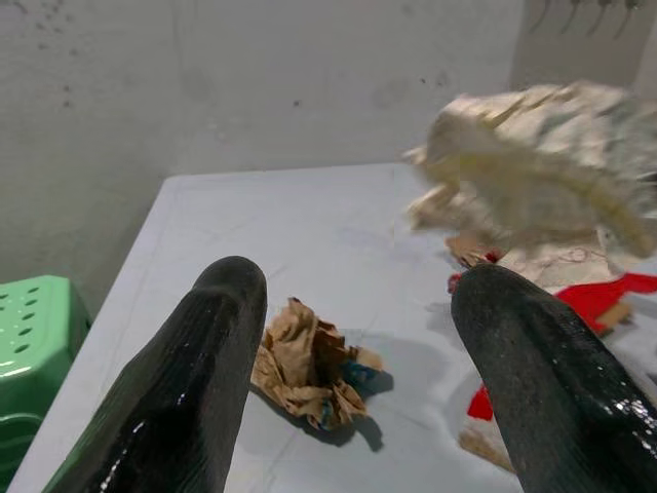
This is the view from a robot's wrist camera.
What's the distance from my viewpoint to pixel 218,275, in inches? 3.6
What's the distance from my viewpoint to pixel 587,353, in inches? 2.5
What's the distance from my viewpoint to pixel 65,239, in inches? 31.0
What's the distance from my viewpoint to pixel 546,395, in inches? 2.6
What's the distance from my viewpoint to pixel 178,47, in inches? 26.6
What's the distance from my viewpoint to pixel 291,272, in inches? 15.6
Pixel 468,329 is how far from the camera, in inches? 3.9
